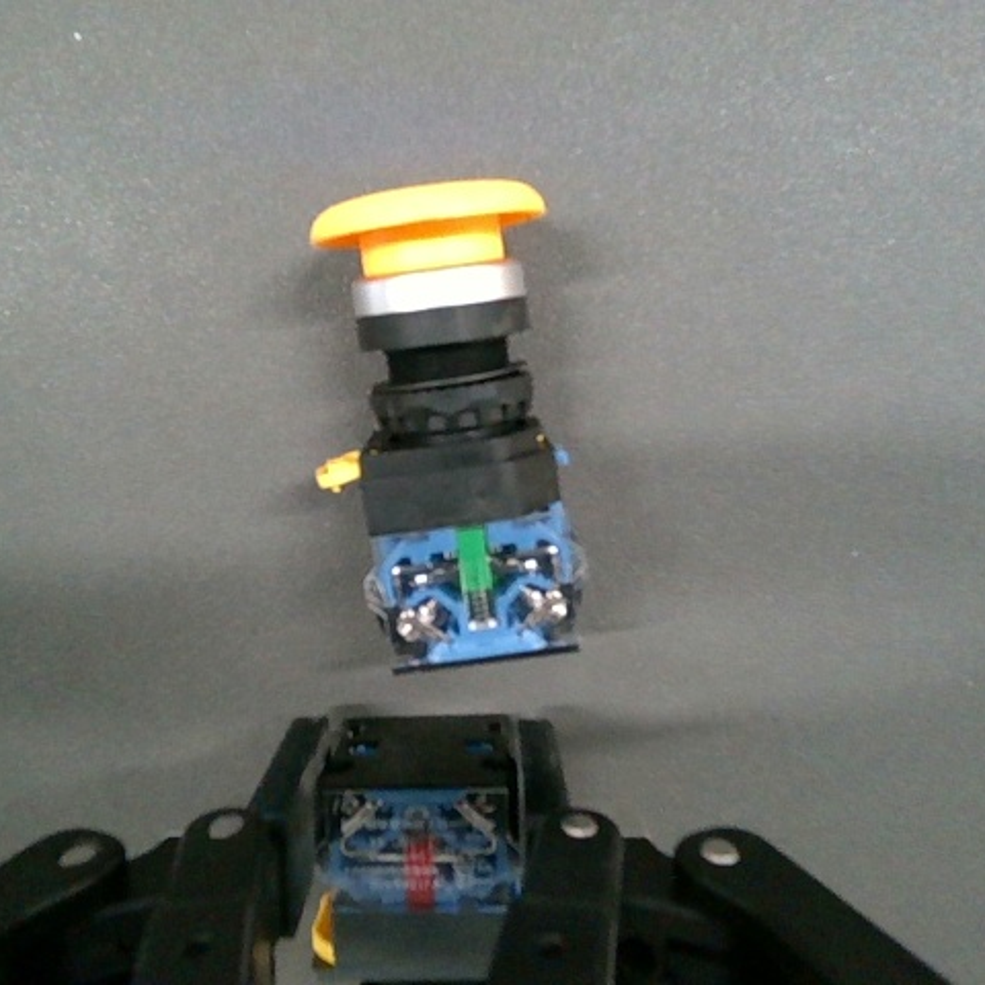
To fit around the yellow-capped button at (x=444, y=224), the fingers should spread 12 mm.
A ruler laid along the yellow-capped button at (x=444, y=224) would read about 37 mm.
